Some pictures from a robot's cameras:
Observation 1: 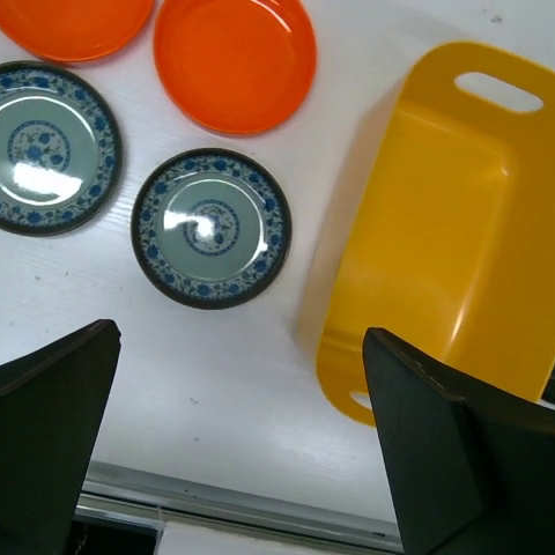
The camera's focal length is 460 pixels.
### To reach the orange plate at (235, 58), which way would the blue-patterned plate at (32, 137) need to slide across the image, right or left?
right

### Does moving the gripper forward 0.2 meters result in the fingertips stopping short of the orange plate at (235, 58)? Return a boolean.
True

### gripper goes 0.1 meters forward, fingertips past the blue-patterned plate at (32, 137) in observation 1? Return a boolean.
False

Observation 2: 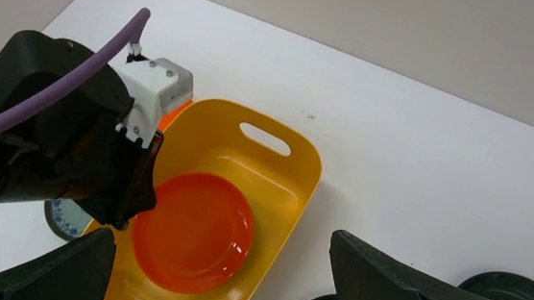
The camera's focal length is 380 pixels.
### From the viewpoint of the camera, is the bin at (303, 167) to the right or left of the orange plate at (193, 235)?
right

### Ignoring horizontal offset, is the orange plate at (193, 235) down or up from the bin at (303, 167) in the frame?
down

